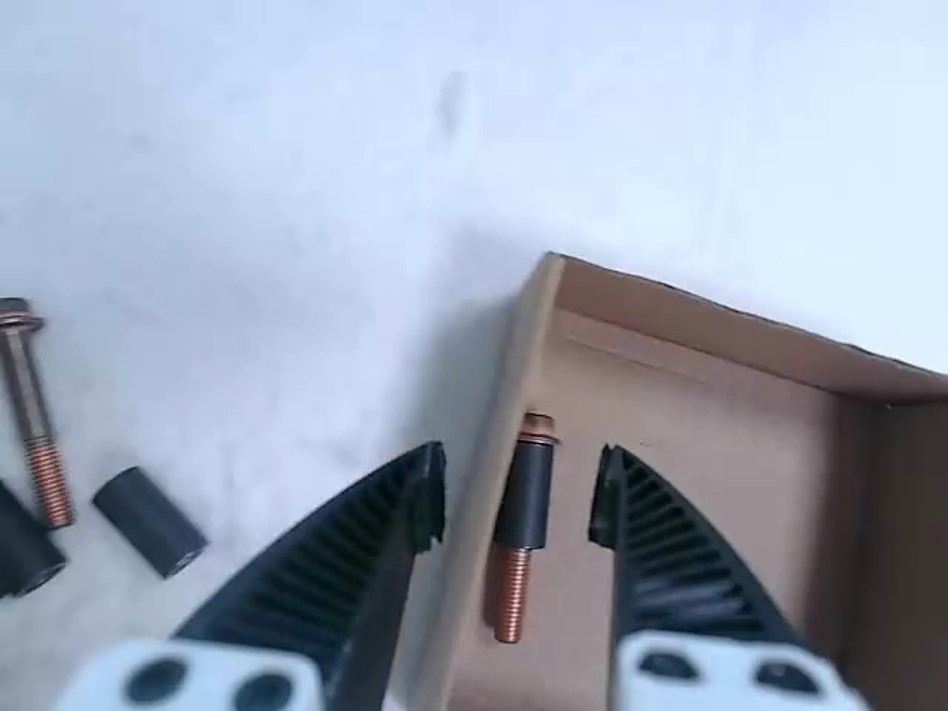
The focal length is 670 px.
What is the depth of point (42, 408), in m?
0.21
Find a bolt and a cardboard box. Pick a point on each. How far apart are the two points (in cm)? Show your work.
Bolt: pixel (519, 533), depth ≈ 21.8 cm
Cardboard box: pixel (805, 440), depth ≈ 25.2 cm
Gap across the image ≈ 11.2 cm
Depth gap = 25.2 - 21.8 = 3.4 cm
Distance = sqrt(gap across the image^2 + depth gap^2) = sqrt(11.2^2 + 3.4^2) = 11.7 cm
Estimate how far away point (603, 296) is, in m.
0.22
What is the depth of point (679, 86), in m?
0.26
